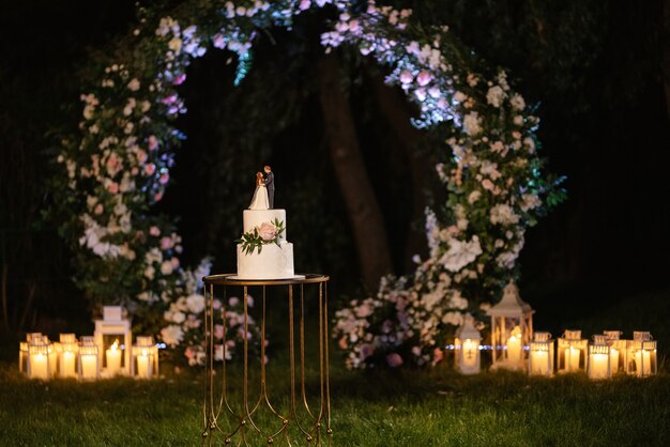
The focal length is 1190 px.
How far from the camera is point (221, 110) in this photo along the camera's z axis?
11680 mm

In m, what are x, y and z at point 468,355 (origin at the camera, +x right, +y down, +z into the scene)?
(0.89, 0.89, 8.00)

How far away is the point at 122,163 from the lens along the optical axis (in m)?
8.27

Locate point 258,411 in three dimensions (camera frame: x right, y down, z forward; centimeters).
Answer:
(-44, 109, 692)

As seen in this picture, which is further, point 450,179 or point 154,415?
point 450,179

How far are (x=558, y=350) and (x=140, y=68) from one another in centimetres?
345

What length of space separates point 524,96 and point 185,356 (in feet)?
10.4

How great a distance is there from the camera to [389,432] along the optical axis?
20.4 ft

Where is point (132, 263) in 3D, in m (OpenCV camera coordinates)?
(-1.41, 0.28, 8.30)

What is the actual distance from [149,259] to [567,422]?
3276 mm

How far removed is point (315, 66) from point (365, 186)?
127 centimetres

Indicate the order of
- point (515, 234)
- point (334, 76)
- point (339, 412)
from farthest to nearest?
point (334, 76) → point (515, 234) → point (339, 412)

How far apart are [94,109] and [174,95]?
0.58 meters

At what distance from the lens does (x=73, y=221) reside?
27.7 feet

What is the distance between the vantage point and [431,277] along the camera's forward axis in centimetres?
825

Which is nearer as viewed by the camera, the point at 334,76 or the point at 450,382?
the point at 450,382

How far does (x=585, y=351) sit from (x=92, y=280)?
3428mm

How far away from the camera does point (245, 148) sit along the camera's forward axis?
11.4 m

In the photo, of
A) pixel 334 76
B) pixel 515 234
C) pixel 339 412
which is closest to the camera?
pixel 339 412

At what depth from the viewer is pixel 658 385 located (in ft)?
24.1

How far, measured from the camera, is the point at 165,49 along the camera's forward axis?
27.1ft

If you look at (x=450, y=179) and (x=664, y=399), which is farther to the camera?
(x=450, y=179)

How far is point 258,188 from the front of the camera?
5645 millimetres
